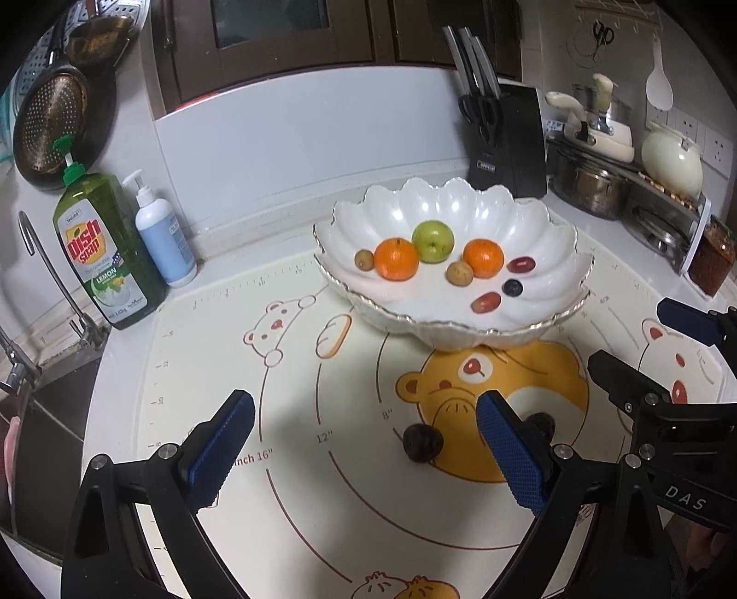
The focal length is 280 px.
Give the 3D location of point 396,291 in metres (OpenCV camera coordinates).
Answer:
(0.032, -0.021, 0.287)

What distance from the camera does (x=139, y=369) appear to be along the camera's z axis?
252mm

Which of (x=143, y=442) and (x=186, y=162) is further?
(x=186, y=162)

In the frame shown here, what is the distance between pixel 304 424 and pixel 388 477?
0.075 meters

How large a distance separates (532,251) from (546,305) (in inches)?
3.87

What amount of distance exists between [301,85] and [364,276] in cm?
30.7

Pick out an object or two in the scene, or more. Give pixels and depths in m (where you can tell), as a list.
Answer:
- white scalloped bowl [544,221]: 0.283 m
- white pump bottle [161,235]: 0.300 m
- green apple [433,235]: 0.290 m
- sink faucet [59,283]
- blueberry [512,287]: 0.260 m
- black knife block [505,138]: 0.355 m

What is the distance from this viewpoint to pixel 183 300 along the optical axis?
336mm

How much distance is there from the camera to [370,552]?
0.130 m

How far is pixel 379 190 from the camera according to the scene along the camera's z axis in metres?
0.348

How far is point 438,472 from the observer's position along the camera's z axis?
166 mm

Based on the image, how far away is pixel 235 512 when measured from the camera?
150 mm

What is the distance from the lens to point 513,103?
30.8cm

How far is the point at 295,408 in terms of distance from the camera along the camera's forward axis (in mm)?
213

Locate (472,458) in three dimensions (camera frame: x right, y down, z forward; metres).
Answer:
(0.075, 0.101, 0.169)

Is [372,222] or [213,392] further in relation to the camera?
[372,222]

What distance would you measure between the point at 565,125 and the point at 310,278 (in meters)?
0.625

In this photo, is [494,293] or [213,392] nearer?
[213,392]
